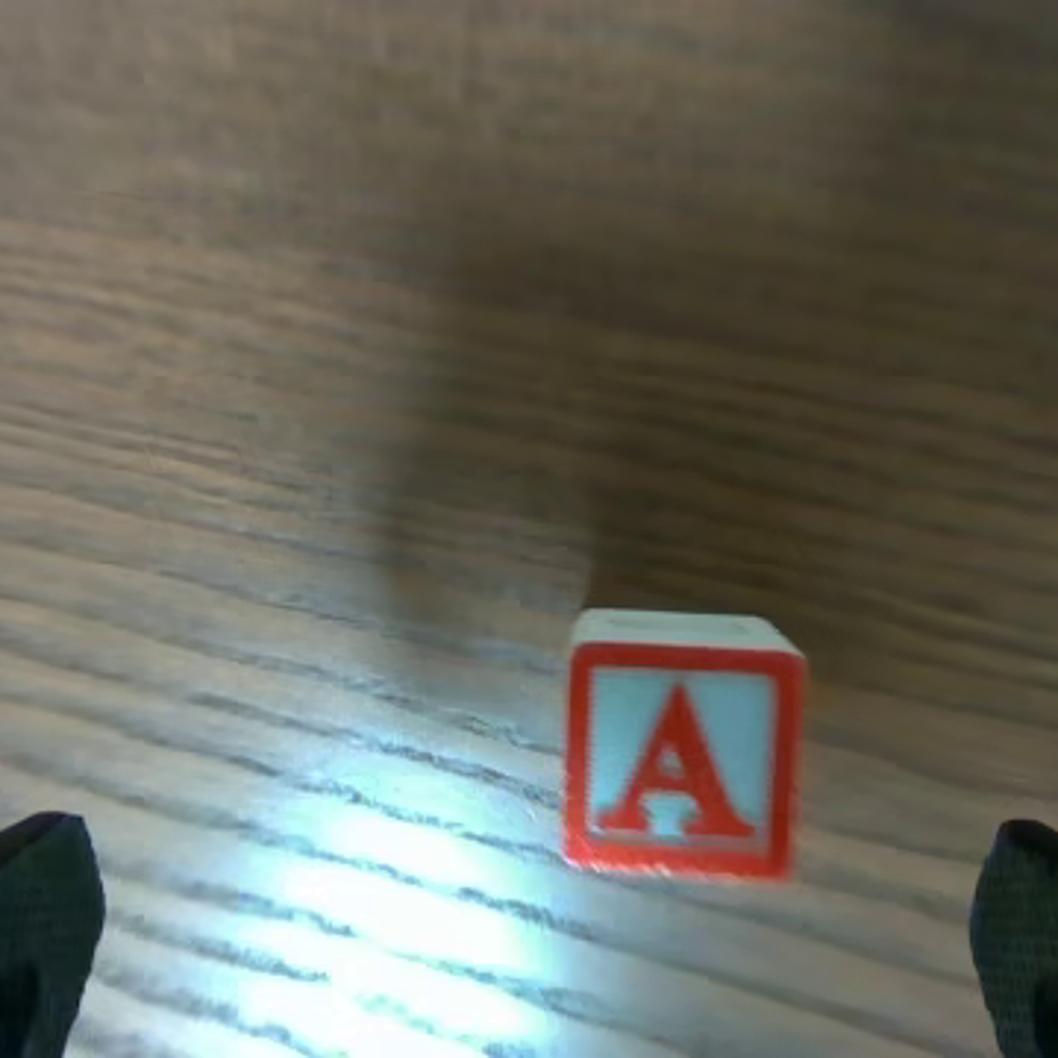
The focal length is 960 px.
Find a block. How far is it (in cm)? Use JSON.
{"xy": [686, 680], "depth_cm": 11.9}
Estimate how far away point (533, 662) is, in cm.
15.2
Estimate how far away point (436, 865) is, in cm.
15.5
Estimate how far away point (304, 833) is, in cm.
15.6
